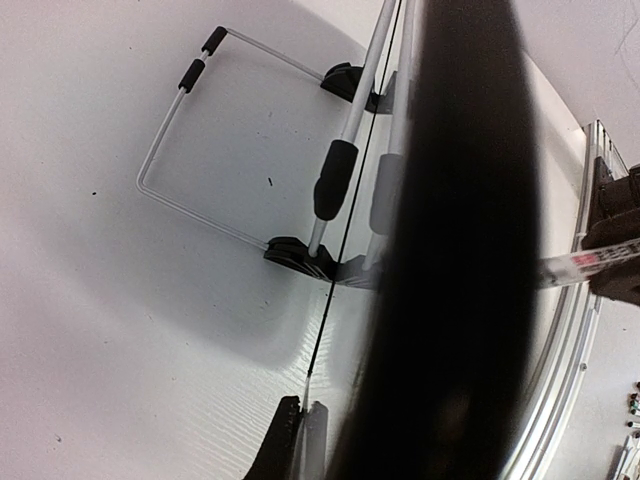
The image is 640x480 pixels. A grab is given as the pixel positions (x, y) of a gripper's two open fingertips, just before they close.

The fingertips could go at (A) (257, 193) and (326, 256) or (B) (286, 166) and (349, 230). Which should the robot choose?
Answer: B

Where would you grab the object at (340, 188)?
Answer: [[294, 180], [348, 201]]

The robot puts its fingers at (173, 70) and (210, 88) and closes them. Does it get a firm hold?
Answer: Yes

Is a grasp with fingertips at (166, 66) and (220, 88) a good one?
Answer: Yes

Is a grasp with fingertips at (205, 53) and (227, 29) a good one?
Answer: No

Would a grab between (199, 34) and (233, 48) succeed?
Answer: Yes

